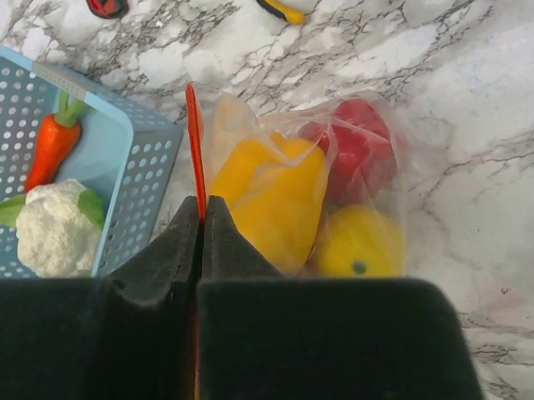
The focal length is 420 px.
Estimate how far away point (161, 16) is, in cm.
41.8
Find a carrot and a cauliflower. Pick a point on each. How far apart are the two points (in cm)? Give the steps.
Carrot: pixel (58, 139), depth ≈ 46.3 cm
Cauliflower: pixel (58, 238), depth ≈ 41.1 cm
Offset across the image ≈ 10.1 cm
Depth offset = 46.3 - 41.1 = 5.2 cm
Distance = sqrt(offset across the image^2 + depth offset^2) = sqrt(10.1^2 + 5.2^2) = 11.4 cm
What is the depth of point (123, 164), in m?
0.35
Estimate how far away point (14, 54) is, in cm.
41.1
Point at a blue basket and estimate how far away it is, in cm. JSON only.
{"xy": [129, 171], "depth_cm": 36.1}
